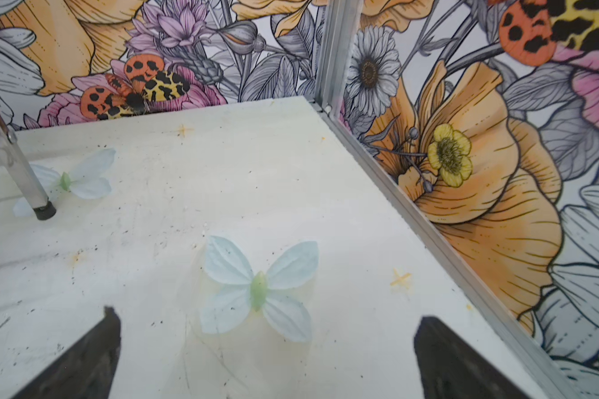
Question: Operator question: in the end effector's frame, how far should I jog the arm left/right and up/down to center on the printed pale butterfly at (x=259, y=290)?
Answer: left: 0.005 m, then down: 0.112 m

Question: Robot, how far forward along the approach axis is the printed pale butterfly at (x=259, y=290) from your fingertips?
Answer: around 0.116 m

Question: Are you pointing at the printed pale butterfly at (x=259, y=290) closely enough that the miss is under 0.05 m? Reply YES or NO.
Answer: NO

